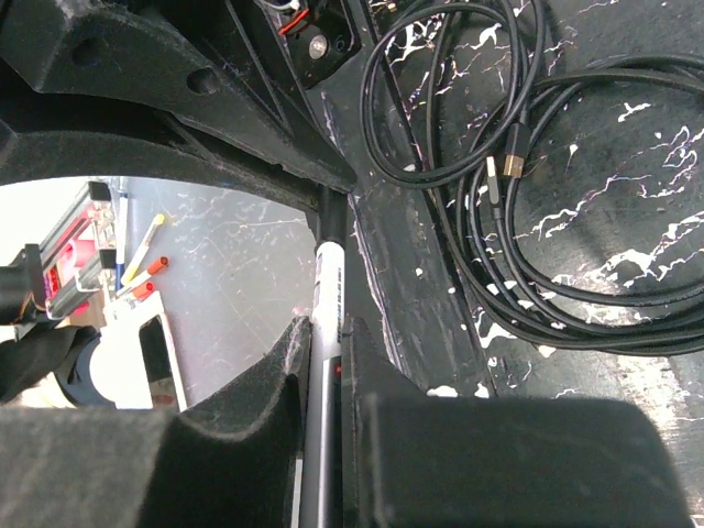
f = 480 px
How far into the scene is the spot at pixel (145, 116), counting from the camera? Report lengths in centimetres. 14.0 centimeters
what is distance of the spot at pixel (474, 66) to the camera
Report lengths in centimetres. 32.0 centimeters
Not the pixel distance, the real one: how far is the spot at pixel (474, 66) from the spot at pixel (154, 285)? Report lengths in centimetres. 48.7 centimeters
